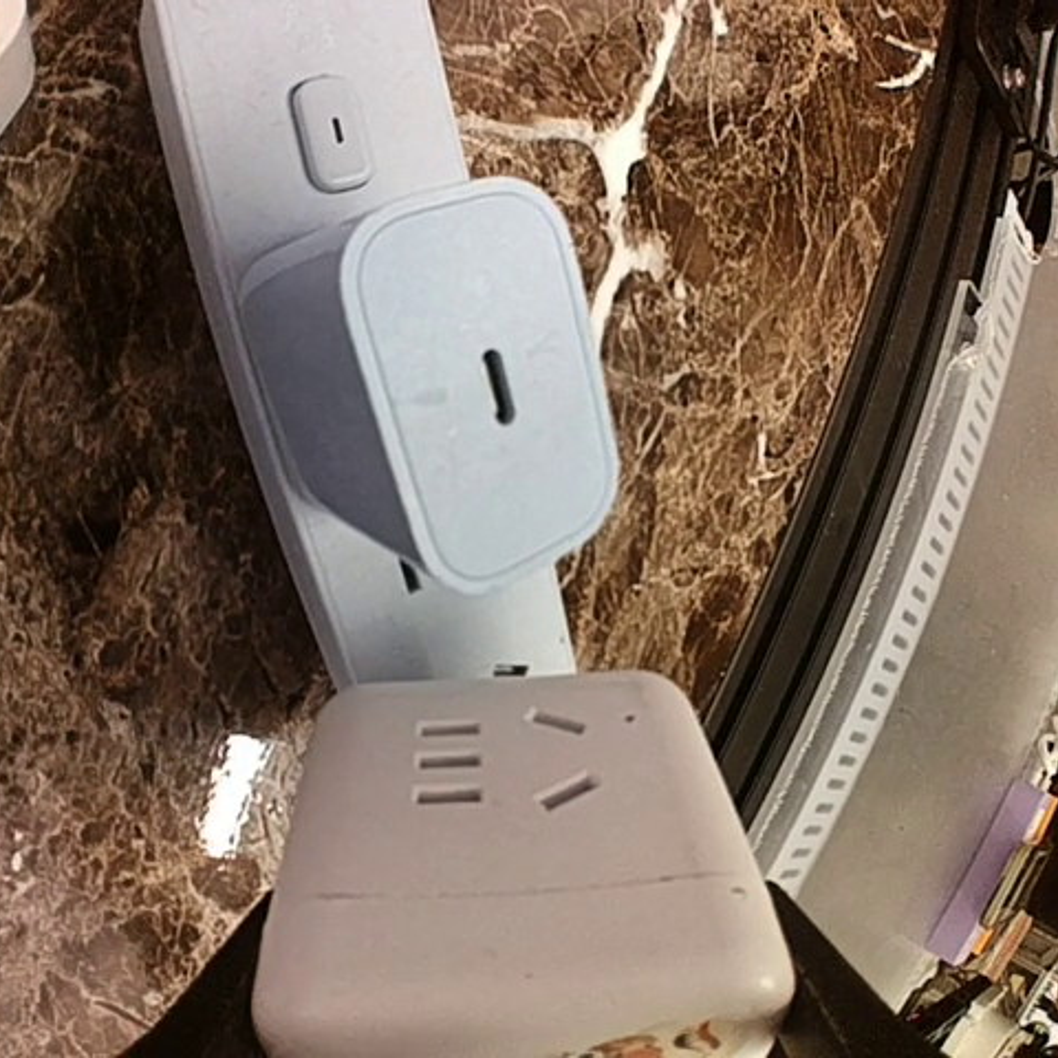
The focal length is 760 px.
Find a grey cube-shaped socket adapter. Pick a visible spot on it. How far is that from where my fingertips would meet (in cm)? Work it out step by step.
Where the fingertips would meet: pixel (533, 932), depth ~ 9.2 cm
Grey cube-shaped socket adapter: pixel (417, 336), depth ~ 7.0 cm
Ahead = object depth - fingertip depth = 7.0 - 9.2 = -2.2 cm
Right of the fingertips ~ -1.2 cm
Down from the fingertips ~ -7.3 cm
Distance = sqrt(ahead**2 + right**2 + down**2) = sqrt((-2.2)**2 + (-1.2)**2 + (-7.3)**2) = 7.7 cm
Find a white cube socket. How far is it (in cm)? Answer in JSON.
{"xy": [521, 876], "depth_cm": 7.3}
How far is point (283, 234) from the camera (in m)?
0.100
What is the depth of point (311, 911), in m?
0.068
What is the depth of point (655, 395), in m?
0.183
